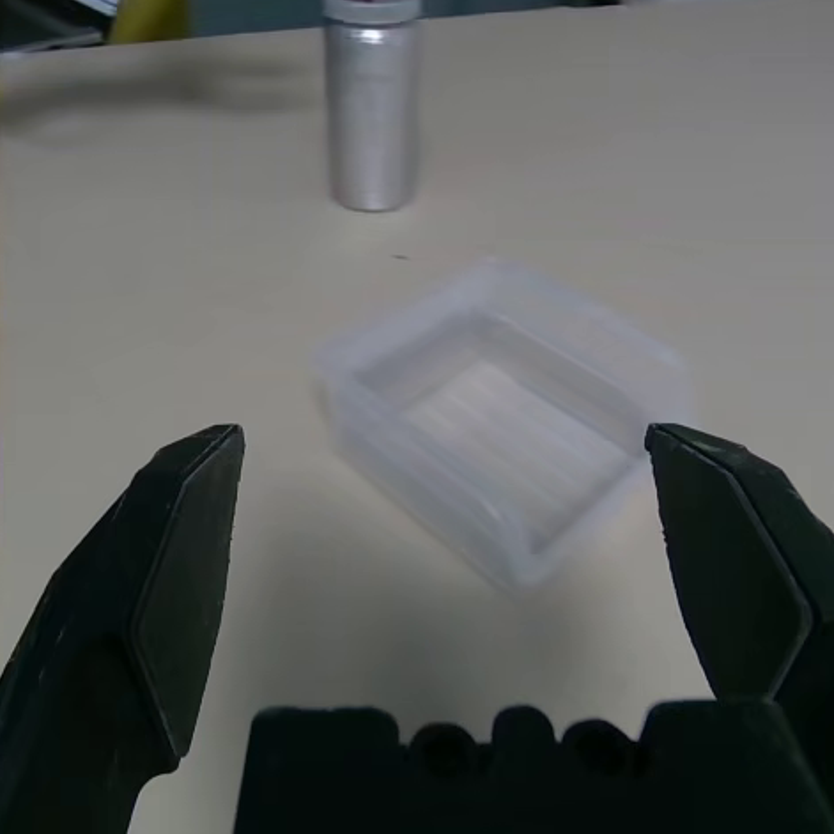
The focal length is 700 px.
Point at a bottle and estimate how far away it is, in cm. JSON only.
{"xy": [370, 18], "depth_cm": 37.6}
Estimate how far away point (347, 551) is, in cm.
24.9
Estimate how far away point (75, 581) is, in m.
0.080
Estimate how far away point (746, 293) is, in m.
0.385
